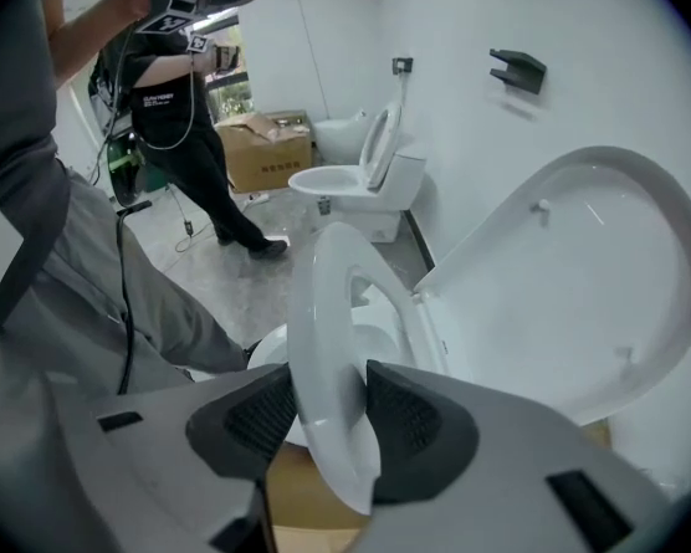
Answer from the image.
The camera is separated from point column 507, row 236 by 11.3 in.
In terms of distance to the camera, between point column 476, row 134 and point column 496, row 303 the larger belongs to point column 476, row 134.
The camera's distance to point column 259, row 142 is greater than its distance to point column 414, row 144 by 18.4 in.
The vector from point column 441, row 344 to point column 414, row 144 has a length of 33.9 in.
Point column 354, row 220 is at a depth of 42.9 in.
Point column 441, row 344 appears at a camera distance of 16.2 in.
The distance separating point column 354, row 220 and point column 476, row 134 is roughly 29.5 in.
